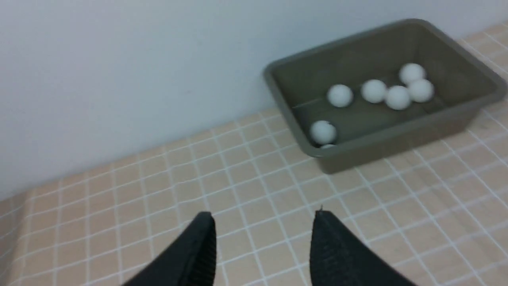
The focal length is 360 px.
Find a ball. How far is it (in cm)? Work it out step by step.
Pixel: (339, 95)
Opposite edges: (327, 95), (353, 95)
Size in the image = 353 - 327 = 26 px
Physical size: about 4.4 cm
Depth = focal length * physical size / size in the image = 360 * 4.4 / 26 = 60.9 cm
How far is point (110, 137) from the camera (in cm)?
63.0
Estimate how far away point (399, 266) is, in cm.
44.8
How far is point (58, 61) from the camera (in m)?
0.506
